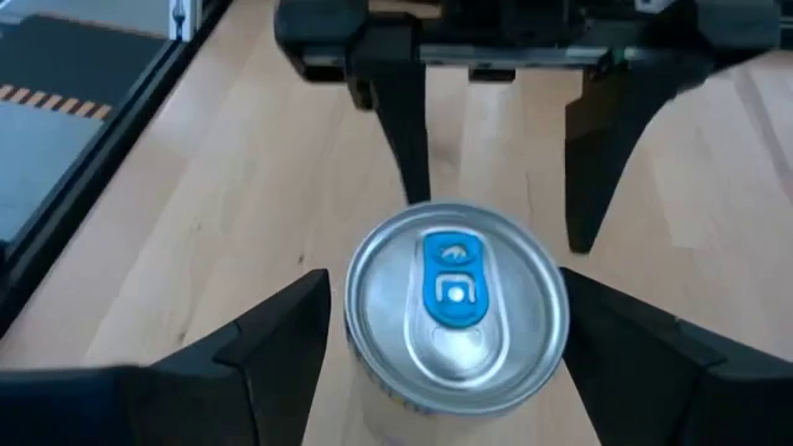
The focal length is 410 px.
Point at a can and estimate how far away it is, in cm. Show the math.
Pixel: (459, 311)
Endpoints: (349, 340), (565, 295)
Size in the image = √((565 - 349)² + (340 - 295)²) = 221 px
Real size ≈ 4.8 cm
Depth = focal length · real size / size in the image = 410 · 4.8 / 221 = 8.9 cm
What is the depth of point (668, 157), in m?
0.296
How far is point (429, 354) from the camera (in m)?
0.083
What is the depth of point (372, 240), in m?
0.095
